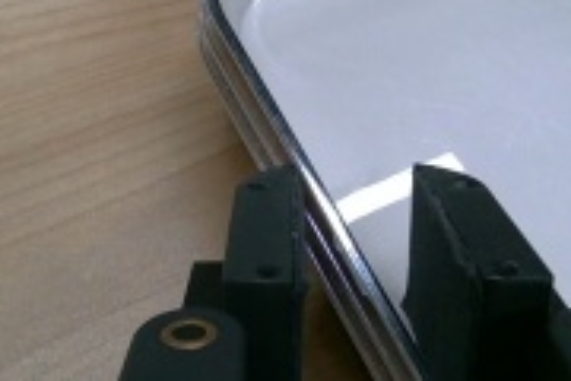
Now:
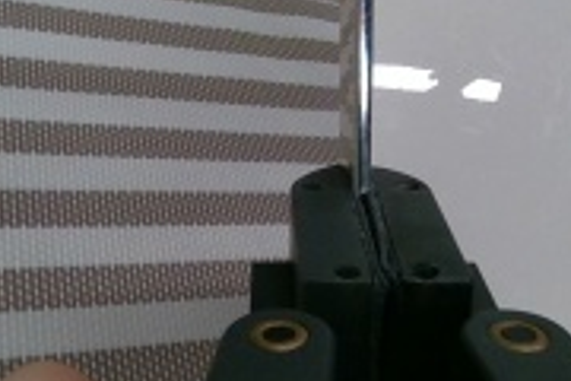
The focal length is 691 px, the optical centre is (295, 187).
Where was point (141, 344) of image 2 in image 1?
out of view
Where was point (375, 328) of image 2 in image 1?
on the gripper
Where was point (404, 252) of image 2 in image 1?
on the gripper
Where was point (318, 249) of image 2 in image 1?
on the gripper
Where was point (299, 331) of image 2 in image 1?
on the gripper
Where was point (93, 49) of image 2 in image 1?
out of view
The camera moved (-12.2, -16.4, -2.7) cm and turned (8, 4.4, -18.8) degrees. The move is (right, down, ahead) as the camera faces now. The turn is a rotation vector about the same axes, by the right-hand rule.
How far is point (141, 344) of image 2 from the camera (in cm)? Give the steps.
Match in image 1: out of view, so can't triangulate
Estimated depth ≈ 17.6 cm
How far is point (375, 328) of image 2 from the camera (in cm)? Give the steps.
Match in image 1: it moves with the camera, so can't triangulate
Estimated depth ≈ 7.9 cm
